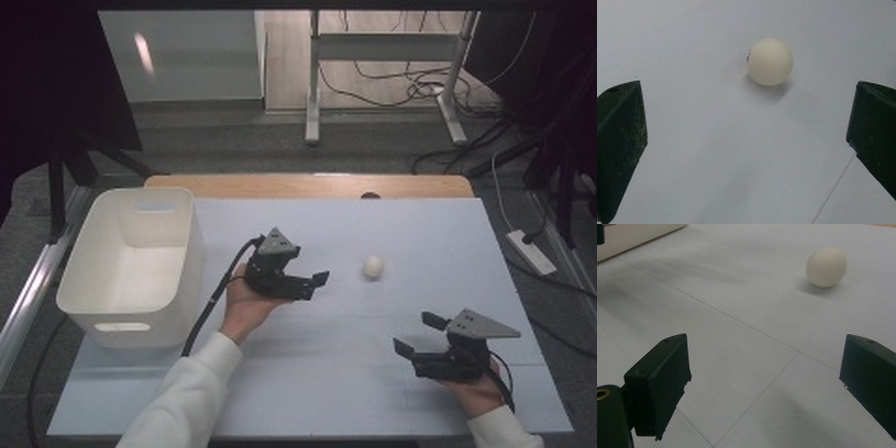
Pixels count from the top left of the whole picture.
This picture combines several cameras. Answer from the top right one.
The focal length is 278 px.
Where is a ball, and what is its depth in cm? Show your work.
Position in the image: (770, 62)
Opposite edges: (770, 39), (770, 86)
Apparent size = 86 - 39 = 47 px
Actual size ≈ 3.8 cm
Distance from the camera = focal length · actual size / apparent size = 278 · 3.8 / 47 = 22.5 cm
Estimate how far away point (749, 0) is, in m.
0.340
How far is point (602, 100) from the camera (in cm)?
8.9
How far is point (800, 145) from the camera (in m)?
0.211
